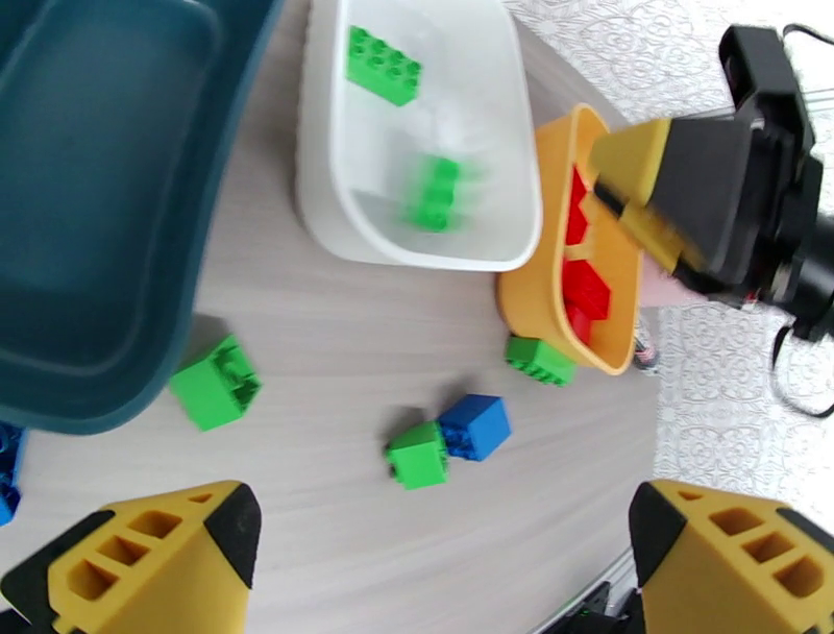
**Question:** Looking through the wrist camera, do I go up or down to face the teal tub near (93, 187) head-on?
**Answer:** Needs to go up.

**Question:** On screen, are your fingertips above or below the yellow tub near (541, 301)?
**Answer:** In the frame, the fingertips are below the yellow tub near (541, 301).

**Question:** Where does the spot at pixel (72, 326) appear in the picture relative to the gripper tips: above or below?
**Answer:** In the picture, the spot at pixel (72, 326) is above the gripper tips.

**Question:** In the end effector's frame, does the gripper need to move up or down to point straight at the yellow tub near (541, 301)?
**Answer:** Shift down.

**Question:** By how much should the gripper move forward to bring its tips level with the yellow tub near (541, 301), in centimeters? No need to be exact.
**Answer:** That'd be 22 cm.

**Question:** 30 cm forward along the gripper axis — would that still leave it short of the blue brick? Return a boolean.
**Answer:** false

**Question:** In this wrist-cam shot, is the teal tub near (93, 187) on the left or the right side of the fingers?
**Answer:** Confirmed: left.

